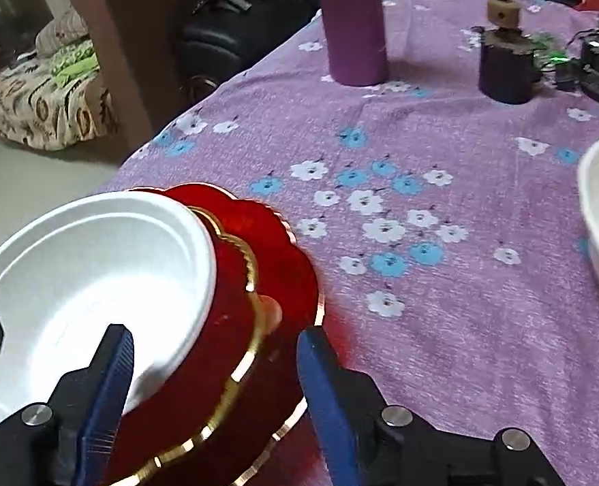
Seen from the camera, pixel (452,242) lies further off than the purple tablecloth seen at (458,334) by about 4.0 cm.
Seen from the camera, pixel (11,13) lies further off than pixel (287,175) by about 188.5 cm.
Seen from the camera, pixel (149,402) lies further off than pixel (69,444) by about 6.4 cm.
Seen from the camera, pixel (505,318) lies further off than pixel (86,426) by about 14.5 cm.
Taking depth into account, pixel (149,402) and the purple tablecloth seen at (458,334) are 16.3 cm apart.
